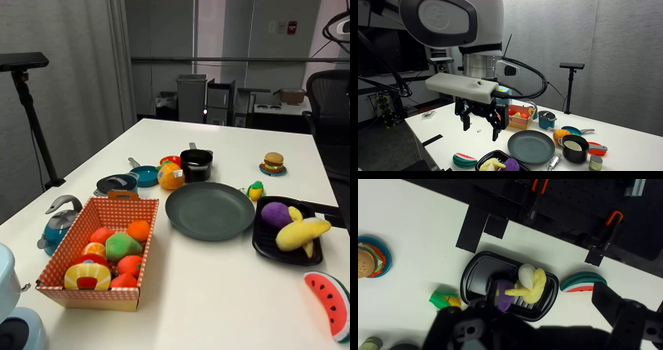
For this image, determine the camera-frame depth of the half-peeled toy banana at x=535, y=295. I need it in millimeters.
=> about 422 mm
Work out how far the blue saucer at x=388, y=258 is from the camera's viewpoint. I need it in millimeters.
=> about 408 mm
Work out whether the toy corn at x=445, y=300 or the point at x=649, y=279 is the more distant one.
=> the point at x=649, y=279
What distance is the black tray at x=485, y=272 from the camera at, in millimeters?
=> about 448 mm
